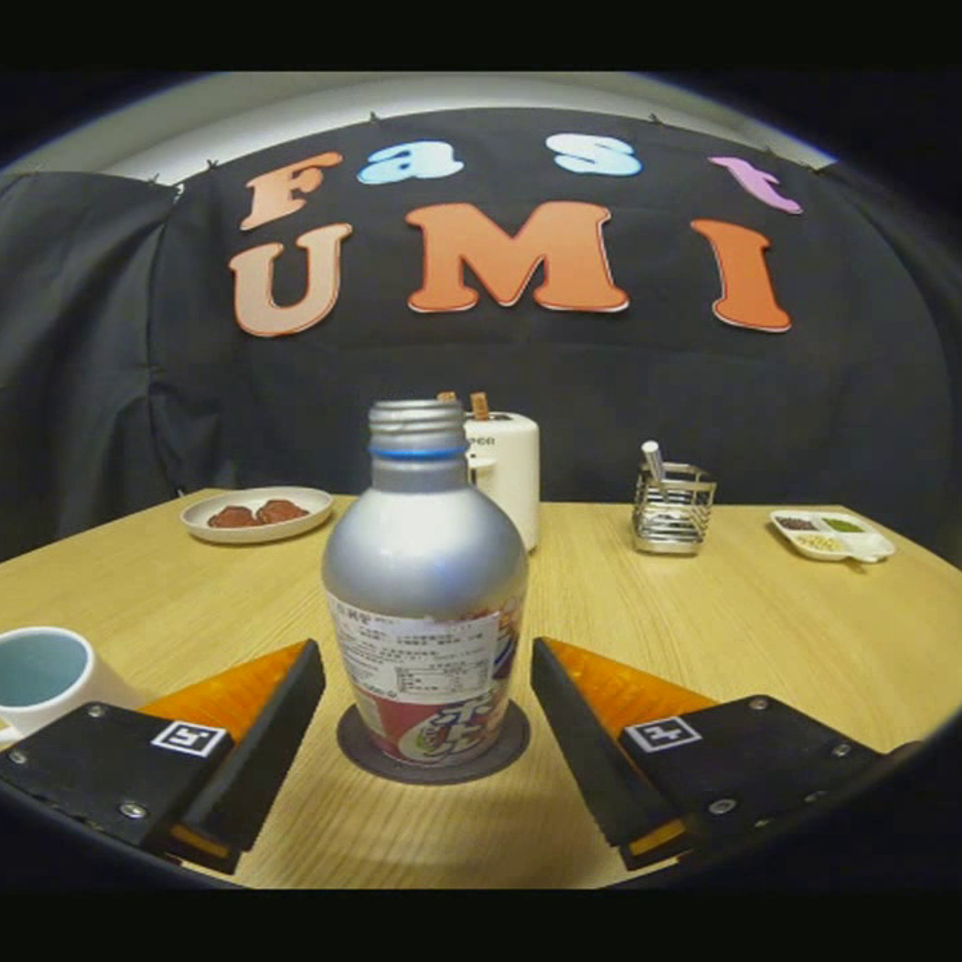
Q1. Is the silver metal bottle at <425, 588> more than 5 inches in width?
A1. No.

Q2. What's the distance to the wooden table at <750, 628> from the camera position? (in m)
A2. The wooden table at <750, 628> sits about 0.247 metres away.

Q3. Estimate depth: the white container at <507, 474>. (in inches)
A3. Roughly 15.6 inches.

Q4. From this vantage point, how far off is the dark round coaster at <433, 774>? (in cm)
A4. Maybe 16.1 centimetres.

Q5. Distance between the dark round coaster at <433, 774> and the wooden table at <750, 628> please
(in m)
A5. It comes to 0.262 metres.

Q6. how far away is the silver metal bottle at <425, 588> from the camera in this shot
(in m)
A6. I'd say 0.126 metres.

